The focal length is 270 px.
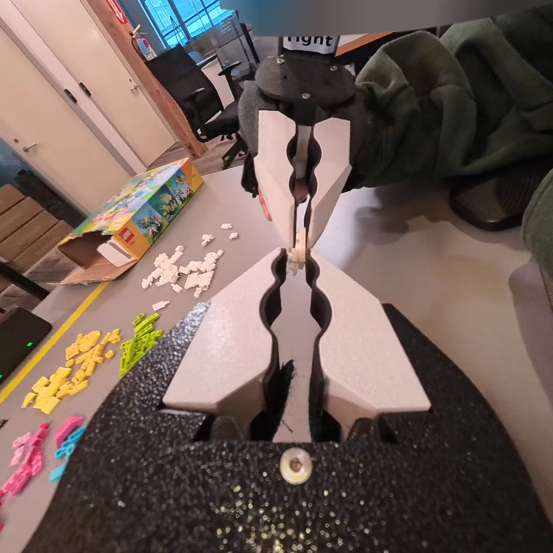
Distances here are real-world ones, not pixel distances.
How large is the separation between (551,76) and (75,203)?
4368mm

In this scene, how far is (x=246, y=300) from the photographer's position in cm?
9.7

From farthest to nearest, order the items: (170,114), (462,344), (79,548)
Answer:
(170,114) → (462,344) → (79,548)

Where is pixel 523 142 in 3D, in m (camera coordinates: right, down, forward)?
(0.220, -0.120, 0.228)

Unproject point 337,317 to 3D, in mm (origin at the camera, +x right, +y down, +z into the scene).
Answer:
(20, 13, 88)

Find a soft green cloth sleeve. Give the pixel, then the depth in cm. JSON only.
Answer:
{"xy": [441, 106], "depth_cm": 23.5}

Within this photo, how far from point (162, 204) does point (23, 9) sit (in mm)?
4696

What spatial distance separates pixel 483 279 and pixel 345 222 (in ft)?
0.530

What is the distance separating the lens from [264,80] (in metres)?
0.190

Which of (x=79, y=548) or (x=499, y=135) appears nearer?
(x=79, y=548)

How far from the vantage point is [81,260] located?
0.569m

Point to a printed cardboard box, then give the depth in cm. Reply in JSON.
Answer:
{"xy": [139, 221], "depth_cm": 50.4}

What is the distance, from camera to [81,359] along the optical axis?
0.359 metres

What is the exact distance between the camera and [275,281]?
4.21 inches

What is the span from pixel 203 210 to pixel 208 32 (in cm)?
592.2

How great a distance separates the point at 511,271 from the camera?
20.0 centimetres

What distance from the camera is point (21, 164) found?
3208mm

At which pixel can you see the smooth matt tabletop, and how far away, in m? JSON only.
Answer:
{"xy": [424, 305], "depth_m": 0.213}

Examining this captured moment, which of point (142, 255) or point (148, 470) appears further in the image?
point (142, 255)

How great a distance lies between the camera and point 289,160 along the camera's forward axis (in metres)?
0.169
